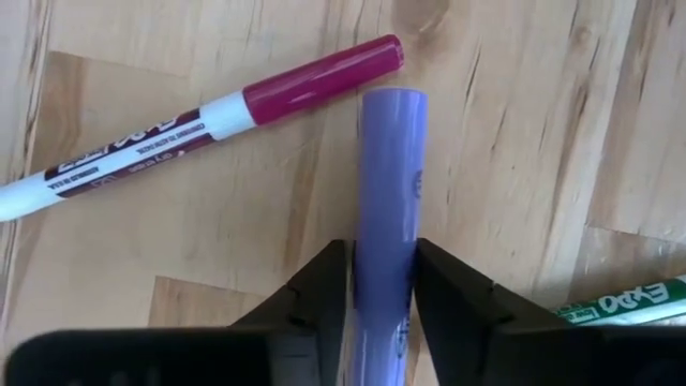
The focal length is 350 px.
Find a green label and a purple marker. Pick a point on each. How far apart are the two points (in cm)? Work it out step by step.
Green label: at (658, 294), depth ≈ 9.9 cm
Purple marker: at (393, 106), depth ≈ 8.4 cm
Difference in the image plane ≈ 9.3 cm
Depth difference = 9.9 − 8.4 = 1.5 cm
Distance = √(difference in the image plane² + depth difference²) = √(9.3² + 1.5²) = 9.4 cm
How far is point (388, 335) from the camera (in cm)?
9.0
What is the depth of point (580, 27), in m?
0.098
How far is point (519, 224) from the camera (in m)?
0.103
